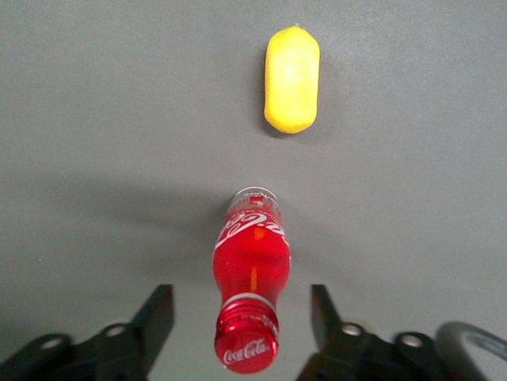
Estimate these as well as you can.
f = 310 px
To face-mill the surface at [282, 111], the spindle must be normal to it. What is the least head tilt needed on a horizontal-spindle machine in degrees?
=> 73
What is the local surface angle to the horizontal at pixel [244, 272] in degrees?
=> 80
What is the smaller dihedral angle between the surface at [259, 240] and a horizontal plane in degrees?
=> 73
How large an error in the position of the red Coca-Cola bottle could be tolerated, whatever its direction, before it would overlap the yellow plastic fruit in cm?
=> 6
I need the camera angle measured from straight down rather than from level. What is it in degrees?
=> 14
